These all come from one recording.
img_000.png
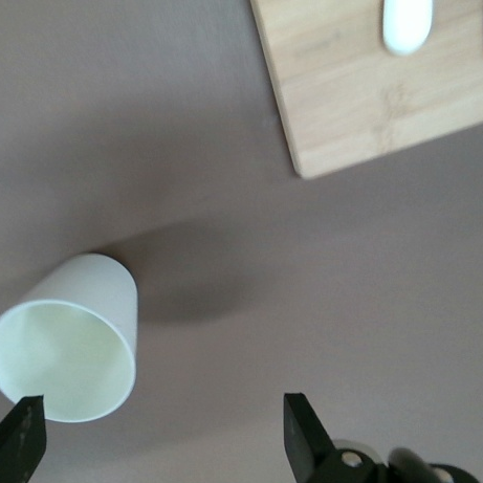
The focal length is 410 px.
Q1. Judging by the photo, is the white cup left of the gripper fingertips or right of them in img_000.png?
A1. Left.

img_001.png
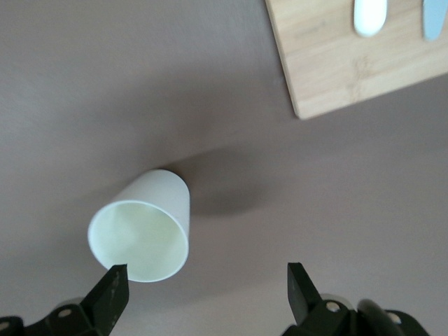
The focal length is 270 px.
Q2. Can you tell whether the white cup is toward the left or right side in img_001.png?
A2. Left.

